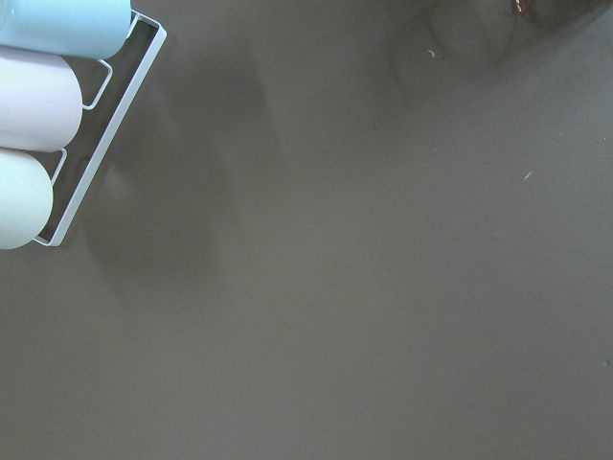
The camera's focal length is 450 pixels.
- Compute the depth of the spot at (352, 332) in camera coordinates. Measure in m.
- The depth is 0.39 meters.
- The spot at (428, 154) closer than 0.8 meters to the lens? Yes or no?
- yes
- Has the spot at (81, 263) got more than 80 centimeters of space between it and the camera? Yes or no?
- no
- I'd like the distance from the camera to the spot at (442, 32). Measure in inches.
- Around 16 inches.
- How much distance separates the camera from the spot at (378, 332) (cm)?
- Somewhere near 39 centimeters.
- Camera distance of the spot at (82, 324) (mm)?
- Somewhere near 408 millimeters.
